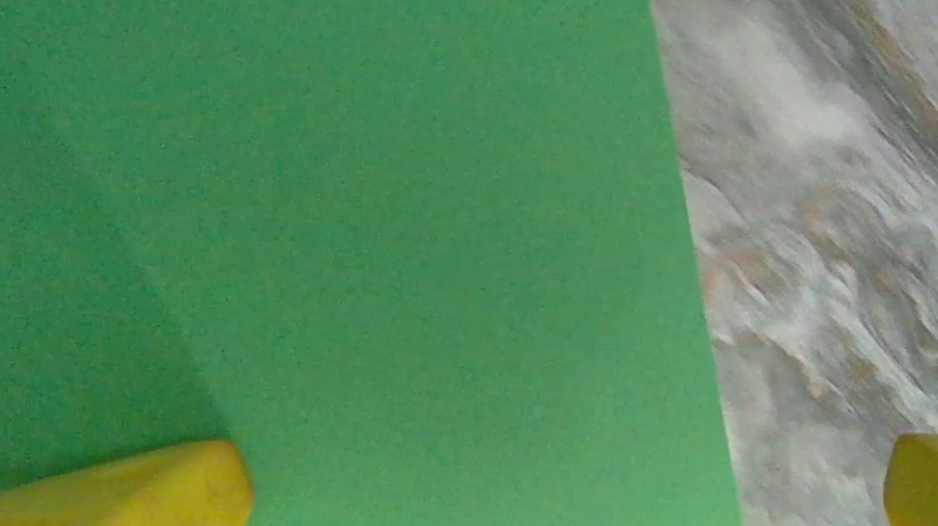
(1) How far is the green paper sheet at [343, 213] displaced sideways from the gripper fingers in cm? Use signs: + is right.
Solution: -3.1
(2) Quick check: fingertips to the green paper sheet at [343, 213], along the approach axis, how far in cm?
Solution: 1.7
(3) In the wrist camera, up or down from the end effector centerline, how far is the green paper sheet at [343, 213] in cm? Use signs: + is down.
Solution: -3.2
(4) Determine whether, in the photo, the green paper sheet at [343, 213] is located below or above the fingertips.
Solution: above
